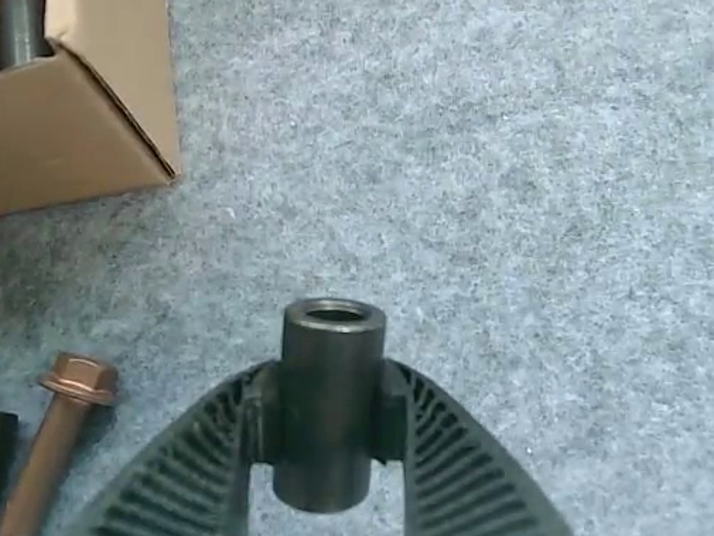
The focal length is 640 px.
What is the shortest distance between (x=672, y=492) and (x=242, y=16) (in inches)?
7.44

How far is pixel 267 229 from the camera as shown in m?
0.189

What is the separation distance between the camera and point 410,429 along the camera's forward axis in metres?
0.105

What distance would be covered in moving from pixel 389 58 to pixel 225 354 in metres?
0.103

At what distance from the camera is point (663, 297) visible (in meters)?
0.168

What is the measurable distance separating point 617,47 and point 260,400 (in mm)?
154

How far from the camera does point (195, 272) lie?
0.617 ft

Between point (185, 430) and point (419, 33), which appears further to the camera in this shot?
point (419, 33)

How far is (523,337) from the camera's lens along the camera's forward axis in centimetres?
17.1

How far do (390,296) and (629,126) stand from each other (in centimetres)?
8.7

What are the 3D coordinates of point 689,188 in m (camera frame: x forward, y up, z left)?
(0.176, 0.023, -0.095)

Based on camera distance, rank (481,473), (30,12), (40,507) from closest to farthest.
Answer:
1. (481,473)
2. (40,507)
3. (30,12)

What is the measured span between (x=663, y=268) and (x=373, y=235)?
0.081 meters

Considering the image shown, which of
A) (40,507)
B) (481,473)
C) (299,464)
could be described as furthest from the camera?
(40,507)

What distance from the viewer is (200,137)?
0.200 metres

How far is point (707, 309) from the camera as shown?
6.52 inches

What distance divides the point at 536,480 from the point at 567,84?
0.116 metres

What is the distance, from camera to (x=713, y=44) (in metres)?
0.188

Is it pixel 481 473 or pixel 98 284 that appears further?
pixel 98 284

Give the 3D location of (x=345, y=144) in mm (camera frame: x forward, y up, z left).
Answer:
(193, 37, 3)

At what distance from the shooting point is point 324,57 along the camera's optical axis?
0.667 feet

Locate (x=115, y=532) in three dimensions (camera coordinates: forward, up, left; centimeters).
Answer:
(8.4, -3.3, 3.0)

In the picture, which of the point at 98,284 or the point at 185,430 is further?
the point at 98,284
